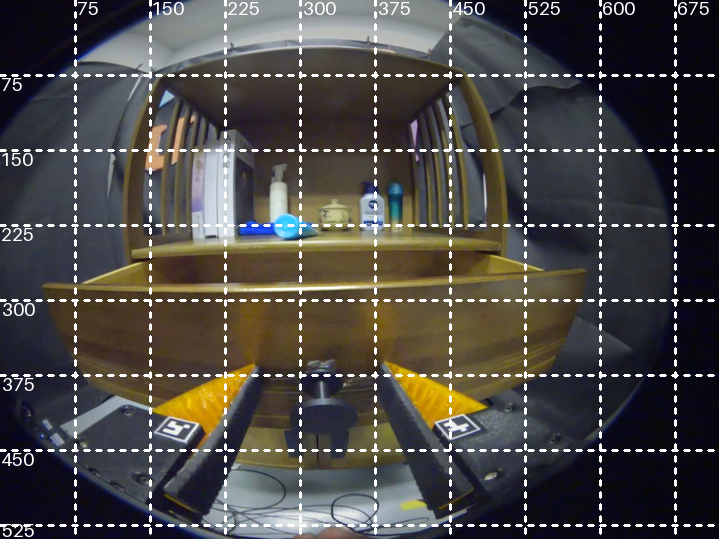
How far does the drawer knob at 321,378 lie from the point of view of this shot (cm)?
About 12.6 cm
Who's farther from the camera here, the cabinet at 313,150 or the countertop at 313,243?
The cabinet
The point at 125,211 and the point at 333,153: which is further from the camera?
The point at 333,153
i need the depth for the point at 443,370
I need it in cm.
About 16.0 cm
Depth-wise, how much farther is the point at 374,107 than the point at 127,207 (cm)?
About 26.4 cm
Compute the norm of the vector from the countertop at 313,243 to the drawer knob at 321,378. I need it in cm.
About 17.8 cm
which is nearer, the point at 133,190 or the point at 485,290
The point at 485,290
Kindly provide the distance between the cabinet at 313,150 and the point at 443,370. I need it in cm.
About 62.0 cm
